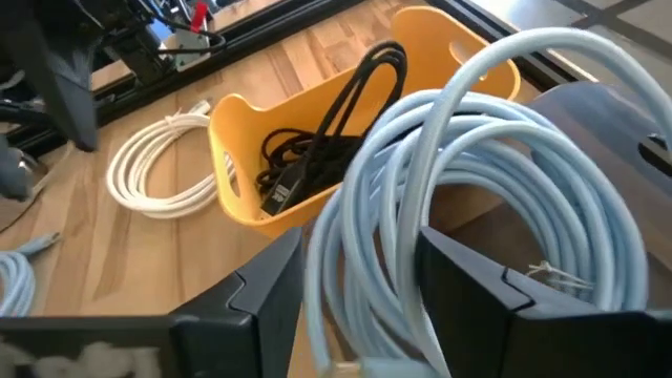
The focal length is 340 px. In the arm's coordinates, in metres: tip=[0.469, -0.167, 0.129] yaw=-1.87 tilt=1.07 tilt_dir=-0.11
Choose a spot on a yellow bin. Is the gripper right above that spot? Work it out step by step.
Yellow bin: at (437, 40)
Where the gripper would land: (385, 281)
Error right in the picture ≈ 0.056 m
Error up in the picture ≈ 0.221 m
Picture right, in the arm's axes = (cos(yaw), sin(yaw)) = (cos(-1.87), sin(-1.87)) = (-0.295, -0.956)
Picture up, in the arm's axes = (-sin(yaw), cos(yaw)) = (0.956, -0.295)
Move = error right * picture right + error up * picture up = 0.056 * (-0.295, -0.956) + 0.221 * (0.956, -0.295) = (0.195, -0.119) m
Goal = tip + move = (0.469, -0.167) + (0.195, -0.119) = (0.664, -0.286) m
Length of the move = sqrt(0.195^2 + (-0.119)^2) = 0.228 m
Lined up (within 0.02 m)? 0.228 >= 0.02, so no
